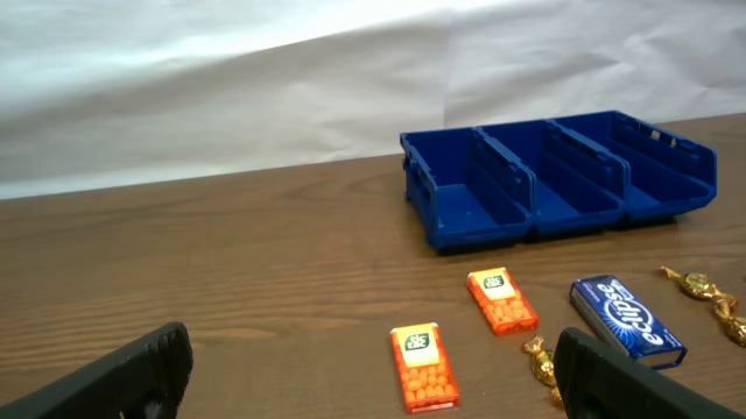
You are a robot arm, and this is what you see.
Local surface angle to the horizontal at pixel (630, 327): 3°
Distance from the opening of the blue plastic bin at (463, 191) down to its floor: 8.0cm
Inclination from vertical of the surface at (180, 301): 90°
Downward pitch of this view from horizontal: 31°
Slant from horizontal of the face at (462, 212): 1°
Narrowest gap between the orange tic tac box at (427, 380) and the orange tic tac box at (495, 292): 4.5cm
